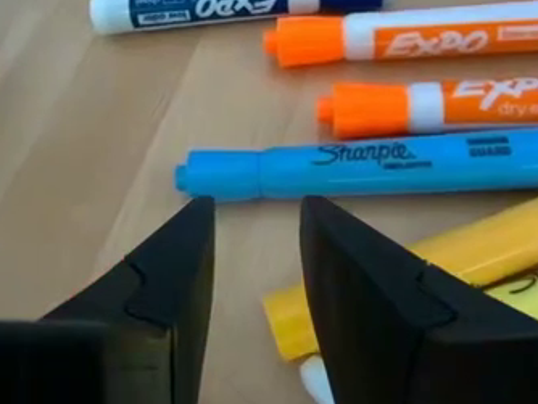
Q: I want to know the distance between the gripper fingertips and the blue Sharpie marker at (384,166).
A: My estimate: 7 cm.
